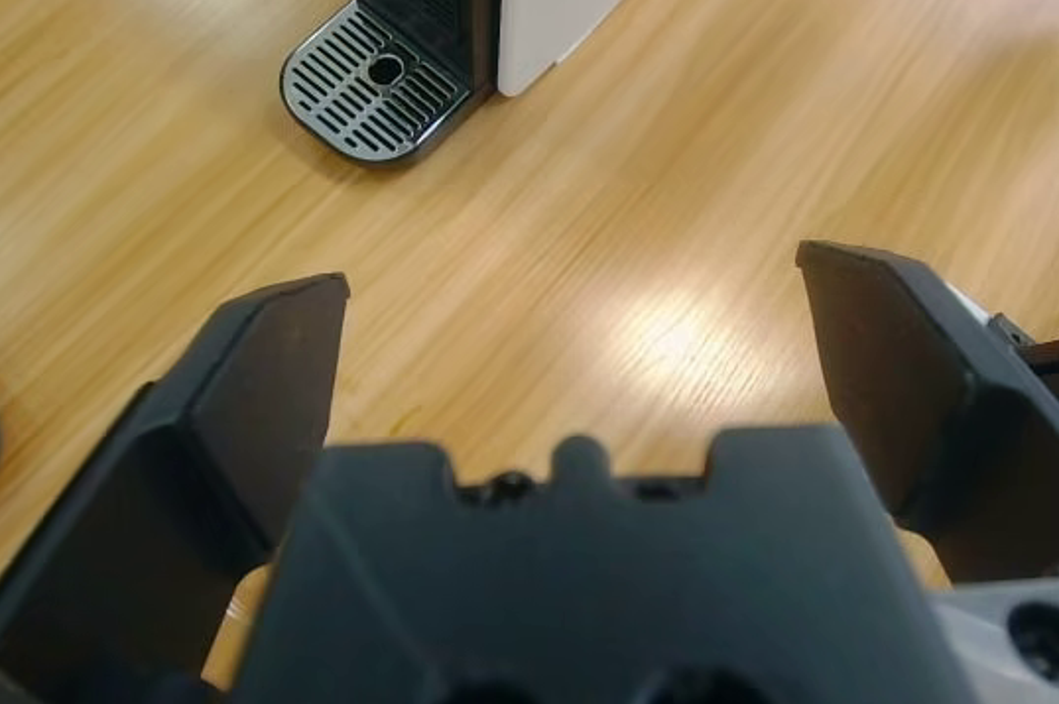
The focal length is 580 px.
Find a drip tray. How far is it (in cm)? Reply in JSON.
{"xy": [361, 87], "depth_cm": 30.9}
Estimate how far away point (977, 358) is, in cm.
7.4
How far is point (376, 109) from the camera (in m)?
0.308
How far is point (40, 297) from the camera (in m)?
0.285
